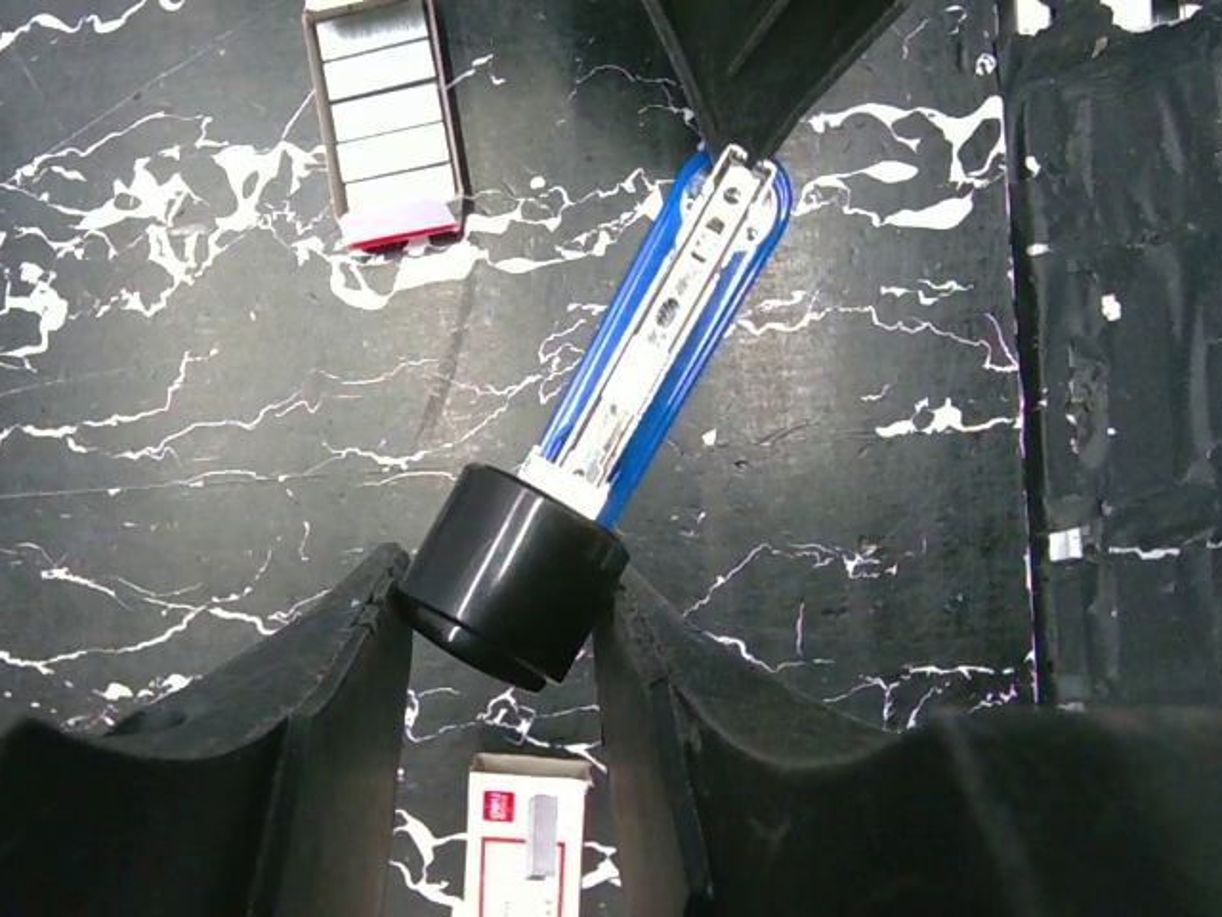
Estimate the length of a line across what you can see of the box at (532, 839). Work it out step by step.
Actual size ~ 3.5 cm
Edges: (469, 834), (581, 843)
Size in pixels = sqrt((581 - 469)**2 + (843 - 834)**2) = 112 px
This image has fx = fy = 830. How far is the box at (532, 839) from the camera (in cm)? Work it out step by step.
Distance from the camera = focal length * actual size / size in pixels = 830 * 3.5 / 112 = 25.9 cm
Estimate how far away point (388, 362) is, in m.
0.27
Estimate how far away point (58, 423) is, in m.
0.28
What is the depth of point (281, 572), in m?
0.28
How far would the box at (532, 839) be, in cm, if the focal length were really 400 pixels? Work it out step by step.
Distance from the camera = focal length * actual size / size in pixels = 400 * 3.5 / 112 = 12.5 cm
